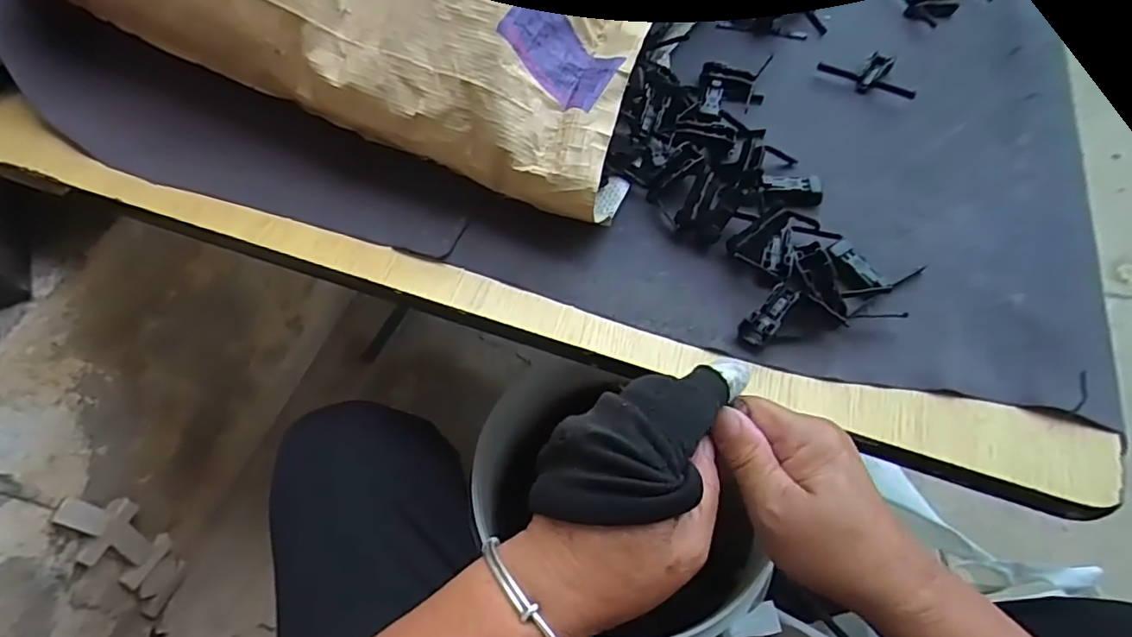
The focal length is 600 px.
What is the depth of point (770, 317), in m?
0.384
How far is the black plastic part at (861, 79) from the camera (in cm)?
53.8
